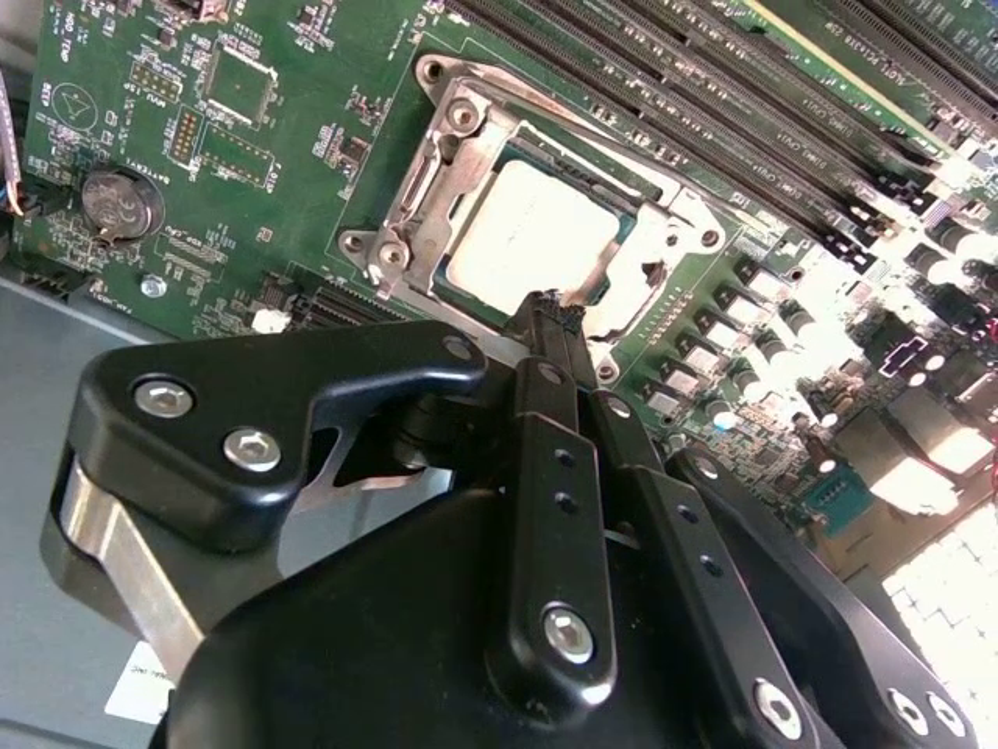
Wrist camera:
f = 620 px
Q1. Checking: how far is the chip from my camera right now?
A1. 18.0 cm.

Q2. I'm curious how wide the chip is.
A2. 3.8 cm.

Q3. What's the camera depth reading for the cover?
A3. 17.3 cm.

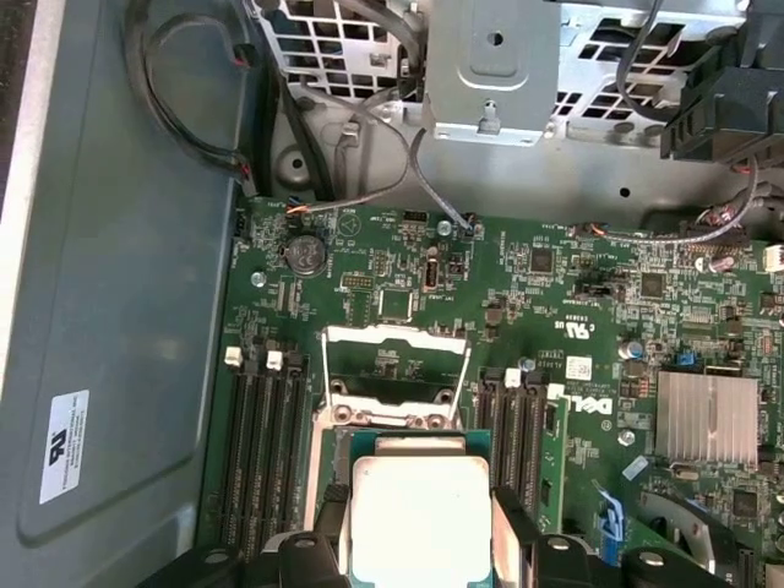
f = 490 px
Q4. Checking: how far is the finned heatsink from my camera right now?
A4. 23.4 cm.

Q5. I'm curious how wide the finned heatsink is.
A5. 4.6 cm.

Q6. What's the camera depth reading for the thin metal cpu cover?
A6. 24.3 cm.

